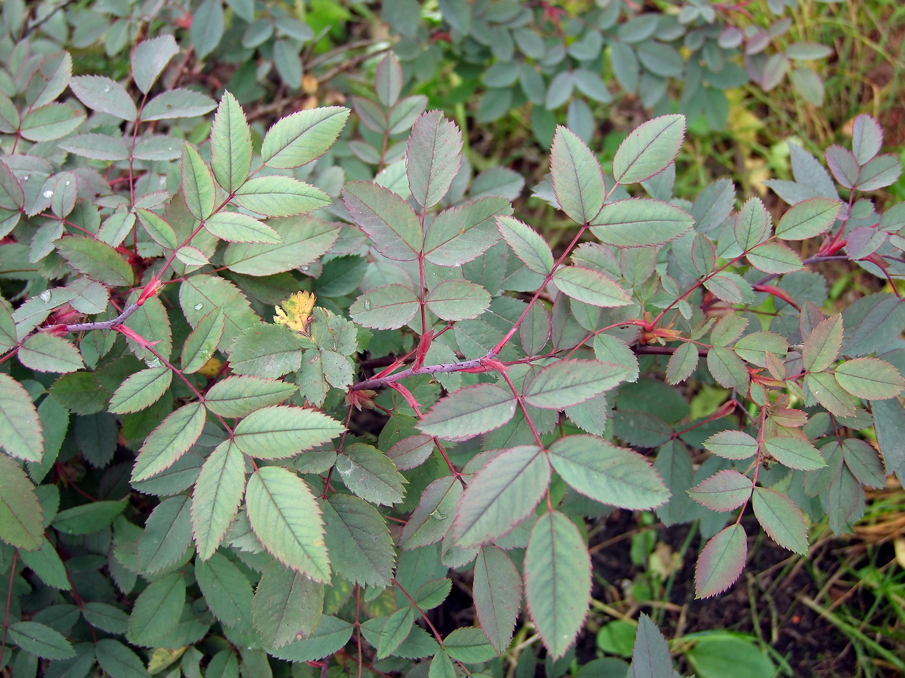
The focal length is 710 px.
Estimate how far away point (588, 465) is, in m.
0.185
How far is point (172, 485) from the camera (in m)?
0.240
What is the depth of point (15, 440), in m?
0.193
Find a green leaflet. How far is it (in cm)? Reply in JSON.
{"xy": [554, 587], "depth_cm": 17.6}
